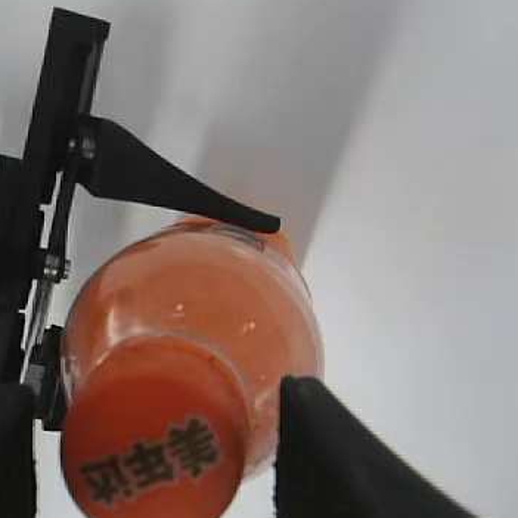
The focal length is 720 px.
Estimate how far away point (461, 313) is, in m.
0.328
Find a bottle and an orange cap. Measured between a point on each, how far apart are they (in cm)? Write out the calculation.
Bottle: pixel (139, 385), depth ≈ 11.1 cm
Orange cap: pixel (155, 422), depth ≈ 11.1 cm
Offset in the image plane ≈ 0.6 cm
Depth offset = 11.1 - 11.1 = 0.0 cm
Straight-line distance = √(offset in the image plane² + depth offset²) = √(0.6² + 0.0²) = 0.6 cm
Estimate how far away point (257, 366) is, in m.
0.143
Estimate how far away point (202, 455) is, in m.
0.110
